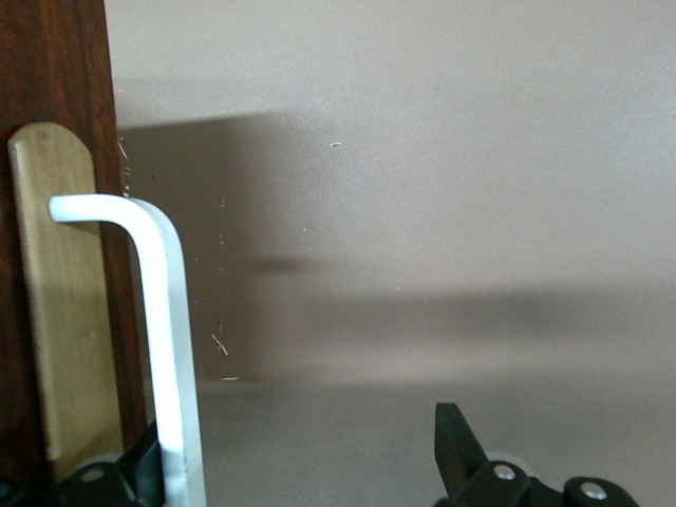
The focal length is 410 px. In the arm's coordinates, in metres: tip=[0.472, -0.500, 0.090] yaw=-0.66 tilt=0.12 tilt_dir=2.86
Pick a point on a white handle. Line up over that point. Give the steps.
White handle: pixel (153, 235)
Spot straight below the gripper: (342, 335)
Error right in the image: about -0.033 m
Error up in the image: about 0.075 m
Image right, in the arm's axes = (cos(yaw), sin(yaw)) = (cos(-0.66), sin(-0.66)) = (0.790, -0.613)
Image up, in the arm's axes = (-sin(yaw), cos(yaw)) = (0.613, 0.790)
Move = error right * image right + error up * image up = -0.033 * (0.790, -0.613) + 0.075 * (0.613, 0.790) = (0.020, 0.079) m
New position = tip + move = (0.472, -0.500) + (0.020, 0.079) = (0.492, -0.421) m
Length of the move = sqrt(0.020^2 + 0.079^2) = 0.081 m
Already lined up (within 0.02 m)? 0.081 >= 0.02, so no
